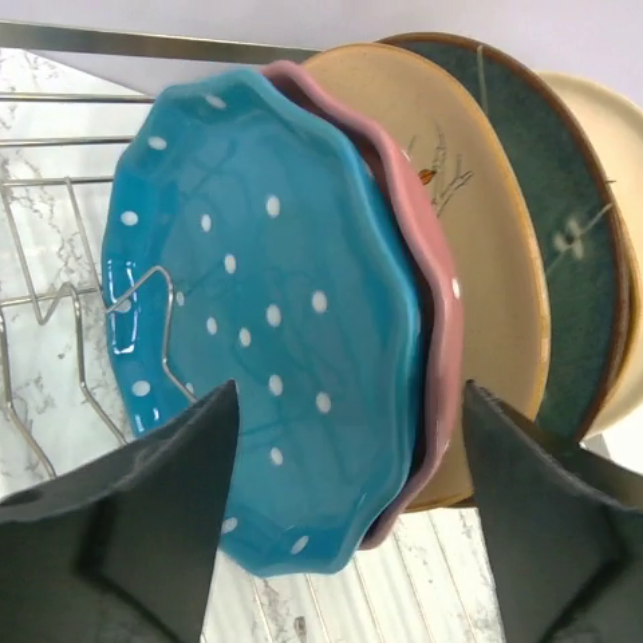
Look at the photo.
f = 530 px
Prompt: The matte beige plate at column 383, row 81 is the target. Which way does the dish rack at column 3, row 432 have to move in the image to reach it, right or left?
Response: right

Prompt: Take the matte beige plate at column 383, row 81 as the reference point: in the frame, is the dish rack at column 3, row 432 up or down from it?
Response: down

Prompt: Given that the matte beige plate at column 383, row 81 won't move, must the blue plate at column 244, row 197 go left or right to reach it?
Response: right

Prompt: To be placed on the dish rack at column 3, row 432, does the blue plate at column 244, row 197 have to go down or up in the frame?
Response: down

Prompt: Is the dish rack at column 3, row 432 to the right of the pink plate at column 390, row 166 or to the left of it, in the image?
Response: left

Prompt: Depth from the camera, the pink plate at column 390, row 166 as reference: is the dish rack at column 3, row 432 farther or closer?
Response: farther

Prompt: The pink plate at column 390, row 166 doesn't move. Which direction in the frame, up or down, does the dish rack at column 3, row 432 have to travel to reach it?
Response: up

